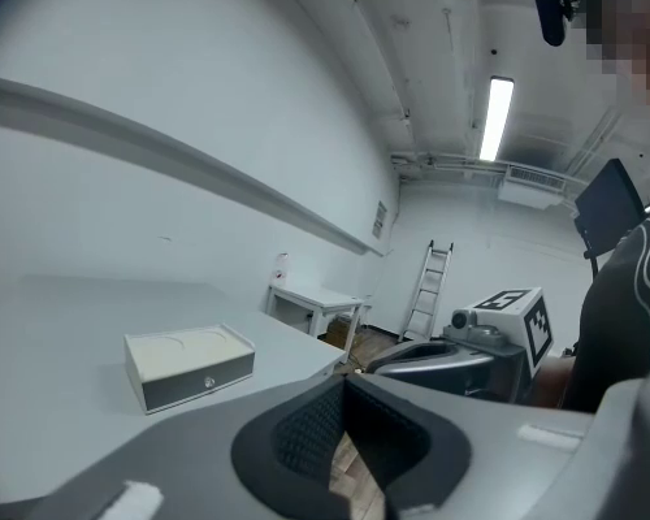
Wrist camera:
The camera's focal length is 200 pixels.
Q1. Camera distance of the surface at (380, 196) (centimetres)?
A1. It's about 282cm away.

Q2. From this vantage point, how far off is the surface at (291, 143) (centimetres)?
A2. It's about 138cm away.

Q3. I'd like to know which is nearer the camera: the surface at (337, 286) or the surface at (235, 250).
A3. Pretty sure it's the surface at (235, 250).

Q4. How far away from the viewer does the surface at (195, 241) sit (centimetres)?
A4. 111cm.

